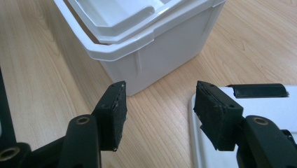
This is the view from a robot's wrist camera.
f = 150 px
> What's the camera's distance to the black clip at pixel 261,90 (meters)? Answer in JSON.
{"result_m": 0.204}
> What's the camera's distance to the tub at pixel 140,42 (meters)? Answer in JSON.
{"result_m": 0.126}
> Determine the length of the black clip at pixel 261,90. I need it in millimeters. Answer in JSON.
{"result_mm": 69}
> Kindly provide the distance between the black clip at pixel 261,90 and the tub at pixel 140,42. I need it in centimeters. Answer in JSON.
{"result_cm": 18.2}
